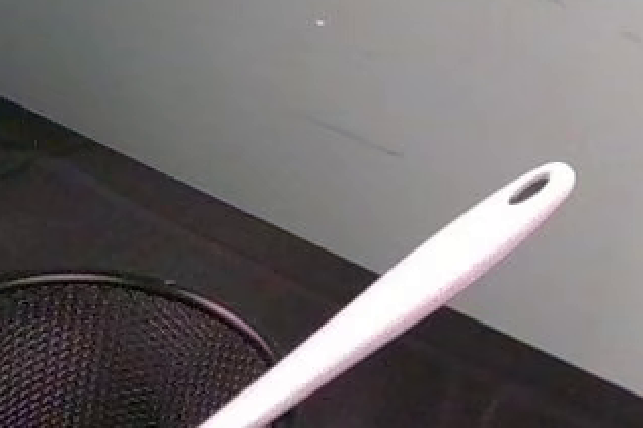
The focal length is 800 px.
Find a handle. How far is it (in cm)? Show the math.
Pixel: (469, 246)
Edge pixels: (327, 322), (356, 361)
Apparent size = sqrt((356 - 327)^2 + (361 - 322)^2) = 49 px
Actual size ≈ 1.2 cm
Depth = focal length * actual size / apparent size = 800 * 1.2 / 49 = 19.6 cm
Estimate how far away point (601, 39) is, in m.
0.664
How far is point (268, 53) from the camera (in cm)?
76.2
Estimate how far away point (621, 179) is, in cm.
69.9
